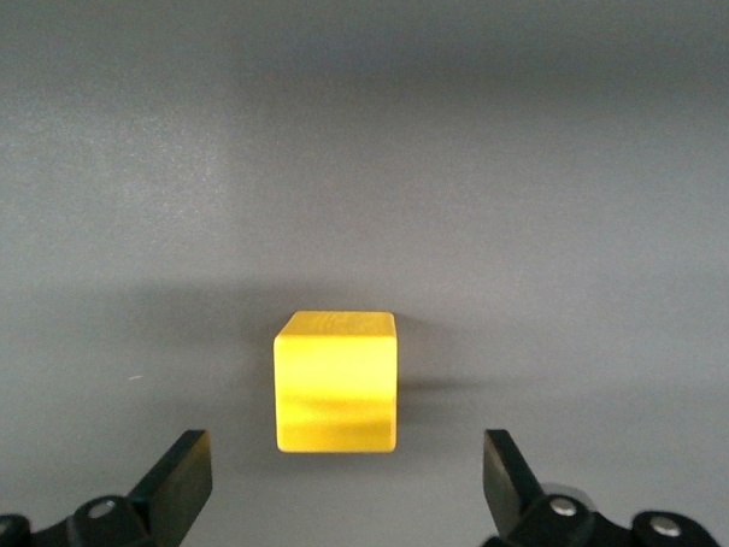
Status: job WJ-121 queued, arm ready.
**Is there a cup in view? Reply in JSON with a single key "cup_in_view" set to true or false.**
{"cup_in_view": false}

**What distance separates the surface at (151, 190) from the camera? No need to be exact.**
Roughly 227 mm

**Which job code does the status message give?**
WJ-121

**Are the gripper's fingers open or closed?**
The gripper's fingers are open.

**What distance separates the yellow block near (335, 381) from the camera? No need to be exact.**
Roughly 181 mm

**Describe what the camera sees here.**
A yellow block with slightly rounded edges sits on a plain grey surface. Two black gripper fingers reach in from the bottom left and bottom right corners, one on each side of it. Soft shadows fall across the surface around the block.

